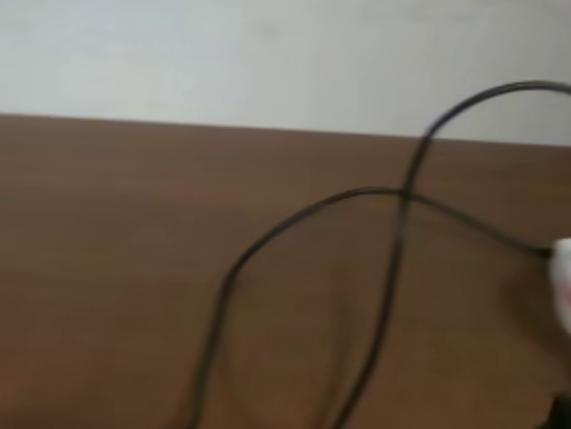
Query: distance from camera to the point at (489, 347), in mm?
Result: 378
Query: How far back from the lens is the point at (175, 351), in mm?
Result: 364
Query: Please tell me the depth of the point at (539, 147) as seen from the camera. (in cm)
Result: 60.9
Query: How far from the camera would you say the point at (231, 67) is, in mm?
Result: 605
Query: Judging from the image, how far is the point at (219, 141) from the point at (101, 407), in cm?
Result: 32.6
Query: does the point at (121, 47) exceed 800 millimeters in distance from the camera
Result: no
